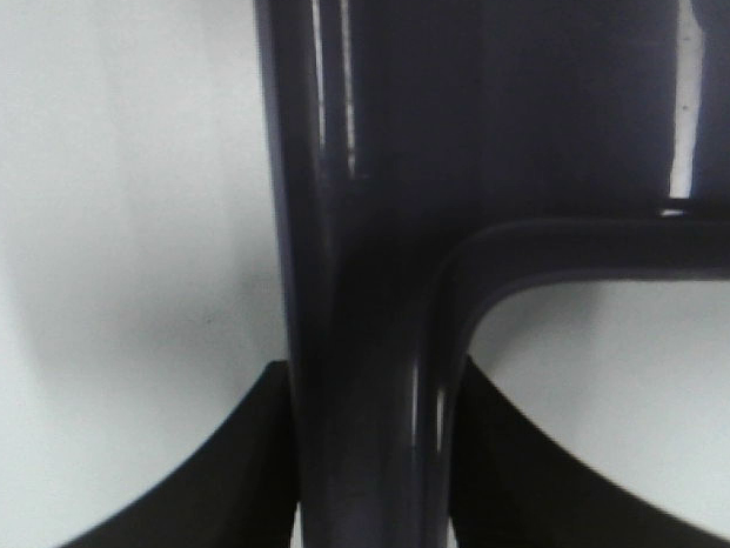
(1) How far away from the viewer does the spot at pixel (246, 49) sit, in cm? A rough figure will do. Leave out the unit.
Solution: 10
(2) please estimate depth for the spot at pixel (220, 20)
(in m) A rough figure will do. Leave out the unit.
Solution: 0.10
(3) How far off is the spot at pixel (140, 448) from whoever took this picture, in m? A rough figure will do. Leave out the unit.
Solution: 0.13
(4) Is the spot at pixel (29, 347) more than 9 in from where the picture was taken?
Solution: no
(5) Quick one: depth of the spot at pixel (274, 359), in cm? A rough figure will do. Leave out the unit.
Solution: 12
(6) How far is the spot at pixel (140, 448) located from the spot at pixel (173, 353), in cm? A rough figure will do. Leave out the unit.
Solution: 3
